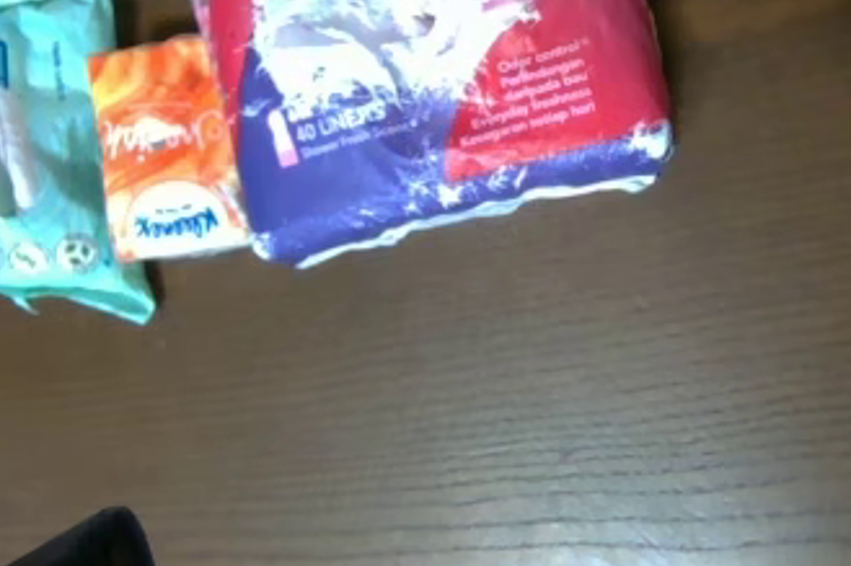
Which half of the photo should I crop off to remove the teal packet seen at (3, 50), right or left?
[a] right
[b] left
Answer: [b] left
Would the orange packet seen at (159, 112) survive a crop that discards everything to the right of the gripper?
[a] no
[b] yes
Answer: [b] yes
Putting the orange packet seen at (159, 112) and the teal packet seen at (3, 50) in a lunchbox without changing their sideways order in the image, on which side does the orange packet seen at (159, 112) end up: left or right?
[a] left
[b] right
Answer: [b] right
